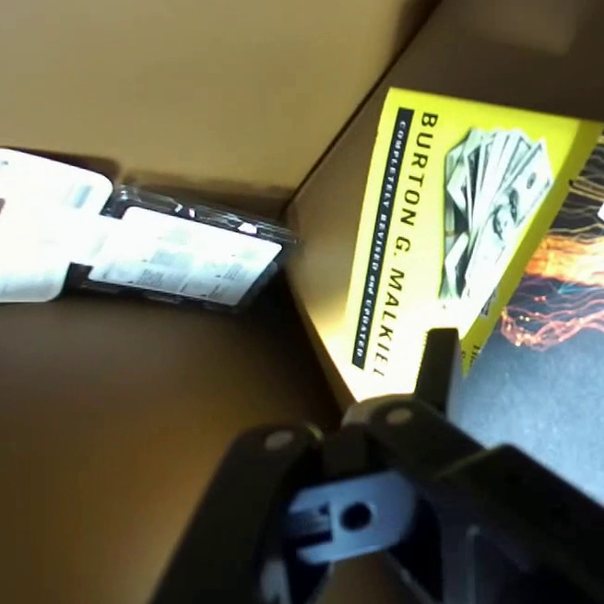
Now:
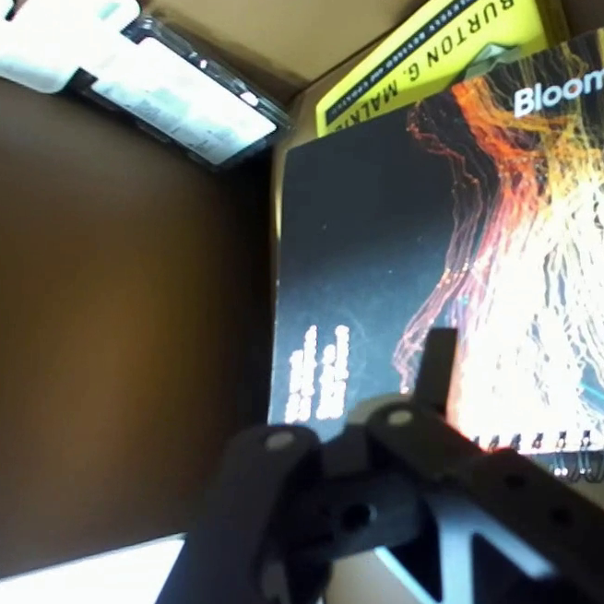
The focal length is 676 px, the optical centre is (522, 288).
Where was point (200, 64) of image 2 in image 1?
[188, 213]
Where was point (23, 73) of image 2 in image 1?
[18, 290]
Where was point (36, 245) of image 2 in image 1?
[99, 456]
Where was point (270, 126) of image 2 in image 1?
[276, 247]
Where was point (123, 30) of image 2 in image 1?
[102, 210]
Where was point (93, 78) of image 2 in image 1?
[88, 268]
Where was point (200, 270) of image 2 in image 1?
[261, 415]
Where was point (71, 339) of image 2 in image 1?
[170, 537]
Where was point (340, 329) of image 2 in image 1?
hidden
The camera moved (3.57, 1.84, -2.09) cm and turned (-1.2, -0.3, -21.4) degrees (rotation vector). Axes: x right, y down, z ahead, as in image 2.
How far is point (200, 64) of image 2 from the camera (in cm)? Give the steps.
Same point in image 1: (188, 213)
Lens distortion: small
Corrected for the turn = (188, 213) rotated by (1.2, 0.3, 21.4) degrees = (244, 83)
Disparity in x = 244 − 200 = 44 px
Pixels from centre = 244 − 522 = -278 px
Depth = (focal length × move right − pixels from centre × move ahead) ÷ disparity = (676 × 3.57 − (-278) × (-2.09)) ÷ 44 = (2413.32 − 581.02) ÷ 44 = 1832.3 ÷ 44 = 41.6 cm
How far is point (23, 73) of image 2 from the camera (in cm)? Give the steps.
Same point in image 1: (18, 290)
Lens distortion: small
Corrected for the turn = (18, 290) rotated by (1.2, 0.3, 21.4) degrees = (58, 93)
Disparity in x = 58 − 23 = 35 px
Pixels from centre = 58 − 522 = -464 px
Depth = (focal length × move right − pixels from centre × move ahead) ÷ disparity = (676 × 3.57 − (-464) × (-2.09)) ÷ 35 = (2413.32 − 969.76) ÷ 35 = 1443.56 ÷ 35 = 41.2 cm
